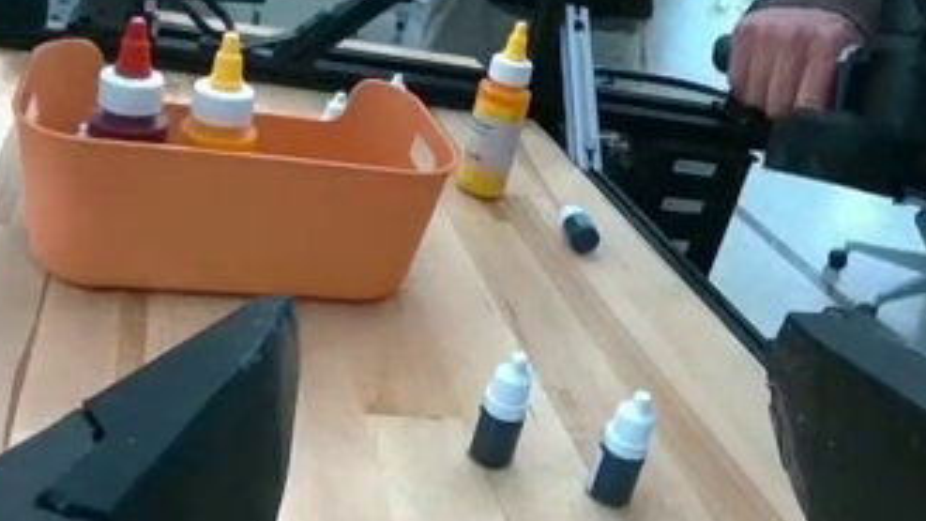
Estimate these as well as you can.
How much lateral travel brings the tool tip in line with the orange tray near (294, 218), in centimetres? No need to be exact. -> 9cm left.
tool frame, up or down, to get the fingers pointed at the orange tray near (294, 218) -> Down.
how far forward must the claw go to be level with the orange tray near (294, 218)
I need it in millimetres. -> 305mm.
